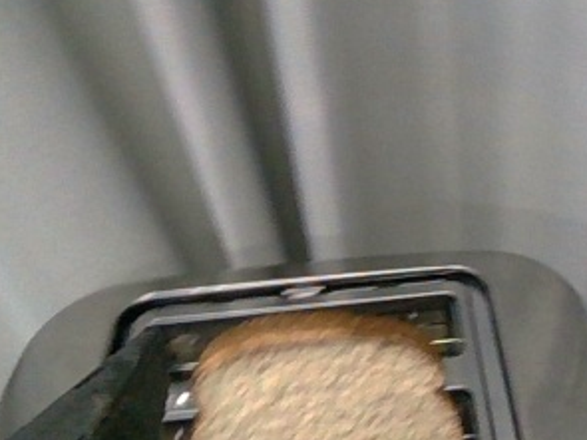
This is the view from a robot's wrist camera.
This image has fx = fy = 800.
(1) What's the camera's distance to the bread at <331, 409>? Roughly is fine.
Solution: Roughly 318 mm
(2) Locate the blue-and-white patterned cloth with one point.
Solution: I can't answer that: there isn't a blue-and-white patterned cloth in the photo.
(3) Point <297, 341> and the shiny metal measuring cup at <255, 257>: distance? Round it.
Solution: This photo doesn't show any shiny metal measuring cup.
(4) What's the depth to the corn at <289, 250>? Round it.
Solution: I can't find the corn in this picture.
(5) How far is point <462, 359> from me, looking through this camera? Roughly is fine.
Solution: Roughly 332 mm
(6) Tell me how far into the scene point <291, 259> sits, measured from the camera. Roughly is fine.
Solution: Roughly 468 mm
